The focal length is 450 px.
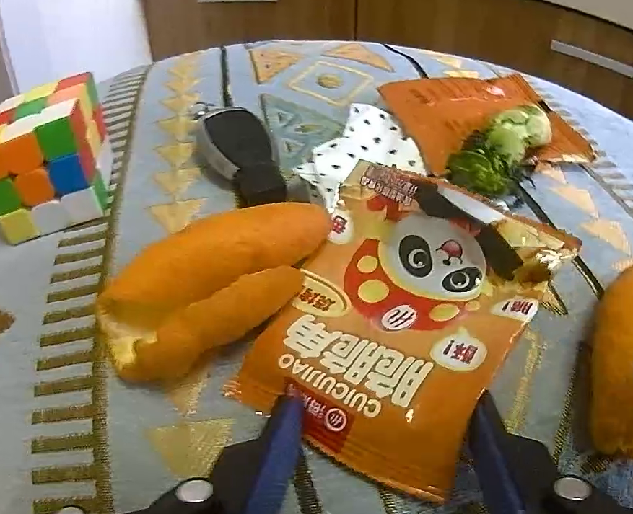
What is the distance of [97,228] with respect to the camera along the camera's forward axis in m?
0.19

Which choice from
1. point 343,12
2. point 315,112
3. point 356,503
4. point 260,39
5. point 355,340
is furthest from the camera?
point 260,39

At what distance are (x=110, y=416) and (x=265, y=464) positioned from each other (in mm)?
69

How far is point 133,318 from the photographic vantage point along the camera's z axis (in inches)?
4.95

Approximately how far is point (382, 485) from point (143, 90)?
0.29 meters

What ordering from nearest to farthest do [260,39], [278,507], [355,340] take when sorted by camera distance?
1. [278,507]
2. [355,340]
3. [260,39]

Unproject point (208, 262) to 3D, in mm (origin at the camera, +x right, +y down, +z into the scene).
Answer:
(-33, 1, 132)

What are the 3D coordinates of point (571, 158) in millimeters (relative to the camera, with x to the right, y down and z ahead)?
(139, -58, 214)

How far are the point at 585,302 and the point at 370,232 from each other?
0.09m

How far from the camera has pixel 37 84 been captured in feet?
1.72

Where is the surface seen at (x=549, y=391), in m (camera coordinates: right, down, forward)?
(0.077, 0.044, 0.129)

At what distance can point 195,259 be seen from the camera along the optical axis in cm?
13.1

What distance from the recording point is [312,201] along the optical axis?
177mm

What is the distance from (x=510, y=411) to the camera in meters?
0.12

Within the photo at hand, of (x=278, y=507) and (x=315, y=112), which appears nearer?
(x=278, y=507)

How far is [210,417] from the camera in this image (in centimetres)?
12.8

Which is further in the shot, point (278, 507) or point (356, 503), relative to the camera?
point (356, 503)

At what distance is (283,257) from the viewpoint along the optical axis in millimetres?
146

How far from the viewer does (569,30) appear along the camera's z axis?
0.35 meters

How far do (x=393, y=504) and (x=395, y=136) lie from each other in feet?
0.55

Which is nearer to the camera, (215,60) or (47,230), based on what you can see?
(47,230)

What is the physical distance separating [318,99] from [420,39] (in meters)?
0.27

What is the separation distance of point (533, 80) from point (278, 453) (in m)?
0.32
